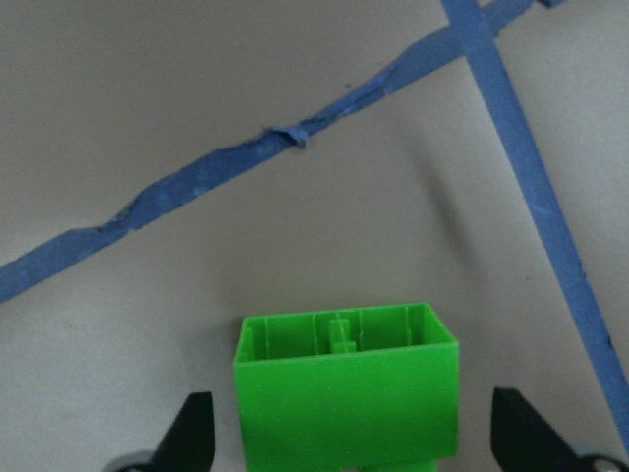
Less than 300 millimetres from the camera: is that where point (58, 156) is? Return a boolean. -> True
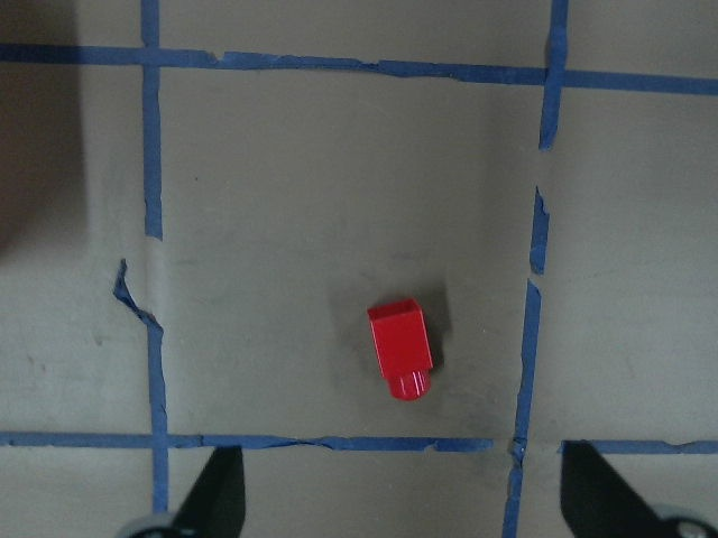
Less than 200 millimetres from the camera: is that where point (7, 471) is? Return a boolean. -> False
